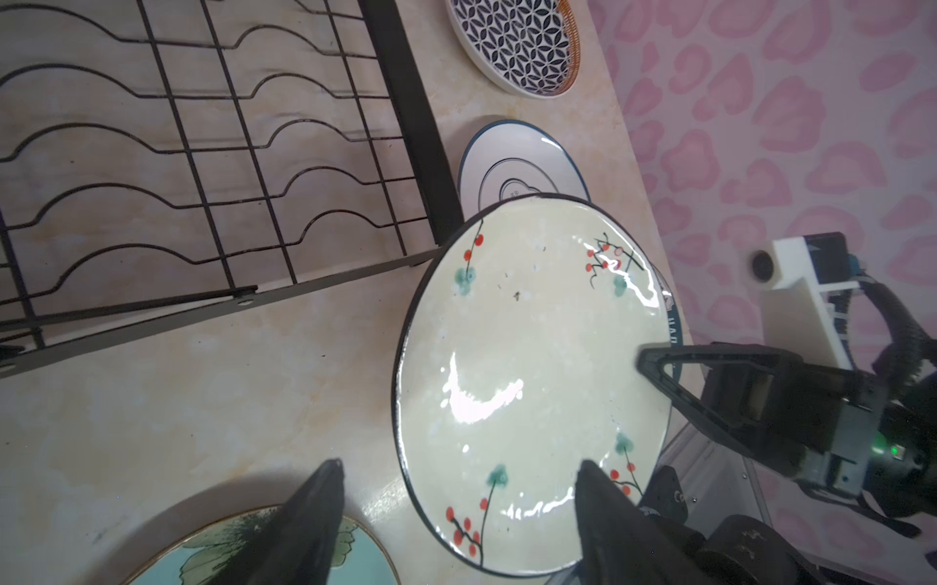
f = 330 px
- gripper aim correction toward the dish rack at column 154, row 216: Left 0.198 m, then up 0.033 m.
- measured depth of the dish rack: 0.214 m.
